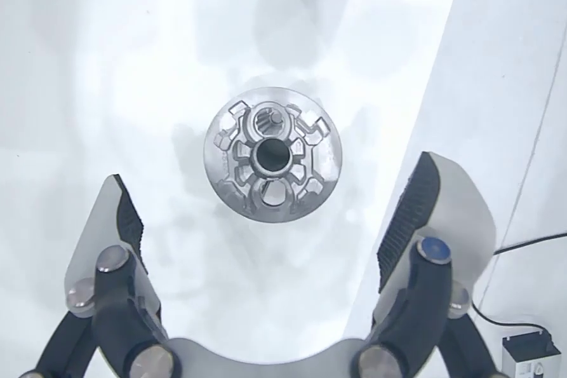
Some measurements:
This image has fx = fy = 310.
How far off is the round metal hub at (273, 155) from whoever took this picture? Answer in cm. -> It's roughly 12.5 centimeters from the lens.
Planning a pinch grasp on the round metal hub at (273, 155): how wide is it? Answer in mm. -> Best guess: 56 millimeters.
